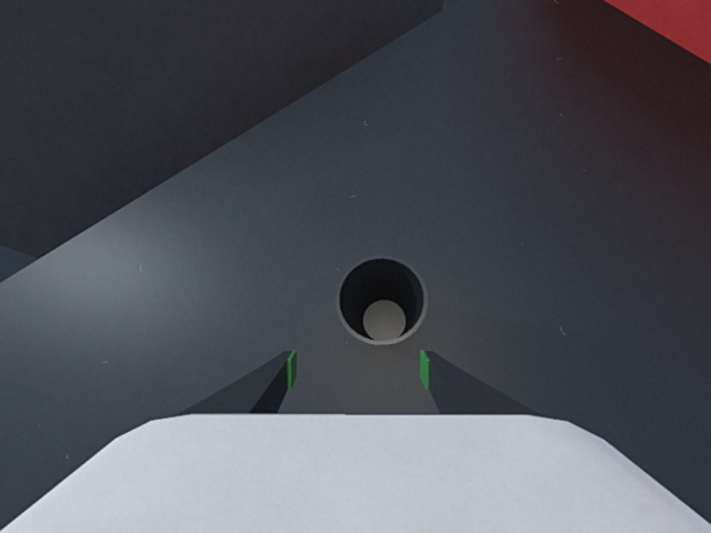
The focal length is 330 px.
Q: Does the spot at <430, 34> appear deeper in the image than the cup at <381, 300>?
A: Yes.
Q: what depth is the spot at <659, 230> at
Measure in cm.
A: 34.9 cm, roughly.
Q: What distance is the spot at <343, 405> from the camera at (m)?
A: 0.325 m from the camera.
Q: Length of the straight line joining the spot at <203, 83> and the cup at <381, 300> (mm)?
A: About 494 mm, straight-line.
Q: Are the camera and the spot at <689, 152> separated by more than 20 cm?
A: Yes.
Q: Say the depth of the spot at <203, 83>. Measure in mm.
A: Looks like 564 mm.
